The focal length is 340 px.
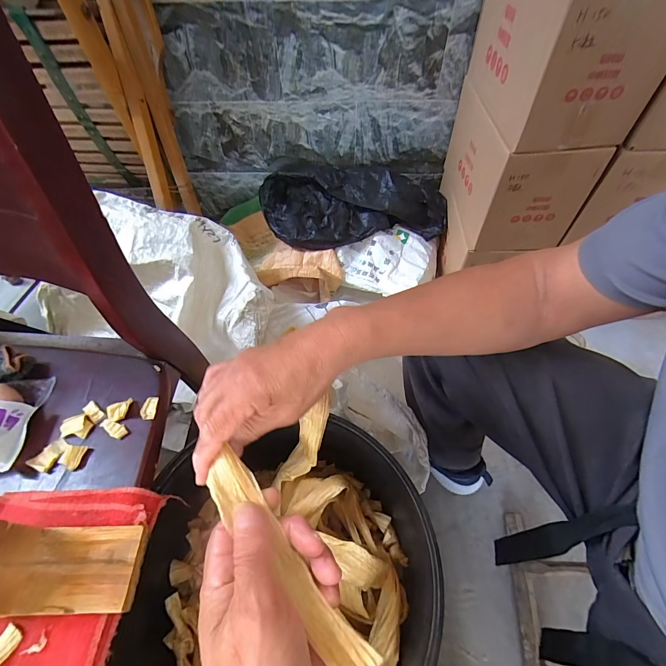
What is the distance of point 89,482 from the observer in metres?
0.341

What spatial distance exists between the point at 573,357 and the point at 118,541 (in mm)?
484

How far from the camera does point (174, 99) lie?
2.859 ft

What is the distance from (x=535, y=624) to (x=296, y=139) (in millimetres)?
1240

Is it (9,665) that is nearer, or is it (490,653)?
(9,665)

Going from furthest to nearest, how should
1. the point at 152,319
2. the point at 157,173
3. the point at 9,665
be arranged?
the point at 157,173 → the point at 152,319 → the point at 9,665

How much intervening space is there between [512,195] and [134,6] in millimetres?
836

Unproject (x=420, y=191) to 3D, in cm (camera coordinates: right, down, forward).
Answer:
(26.3, -42.7, 101.7)

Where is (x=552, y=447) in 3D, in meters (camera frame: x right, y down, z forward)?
(0.242, 0.127, 0.371)

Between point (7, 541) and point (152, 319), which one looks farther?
point (152, 319)

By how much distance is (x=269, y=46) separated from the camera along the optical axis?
782 millimetres

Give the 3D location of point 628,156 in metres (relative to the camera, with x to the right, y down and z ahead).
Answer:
(0.556, -0.333, 0.633)

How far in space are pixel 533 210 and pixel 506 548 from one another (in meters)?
0.654

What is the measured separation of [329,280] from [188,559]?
695mm

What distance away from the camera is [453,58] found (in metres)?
0.918

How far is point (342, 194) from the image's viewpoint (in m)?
0.992

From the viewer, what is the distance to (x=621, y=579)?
0.976 ft

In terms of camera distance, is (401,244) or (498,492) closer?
(498,492)

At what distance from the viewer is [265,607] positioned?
18.0cm

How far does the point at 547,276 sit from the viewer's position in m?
0.309

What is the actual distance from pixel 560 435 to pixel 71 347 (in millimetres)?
611

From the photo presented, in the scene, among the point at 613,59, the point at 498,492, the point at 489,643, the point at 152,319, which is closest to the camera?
the point at 152,319

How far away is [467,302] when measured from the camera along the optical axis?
0.314 metres
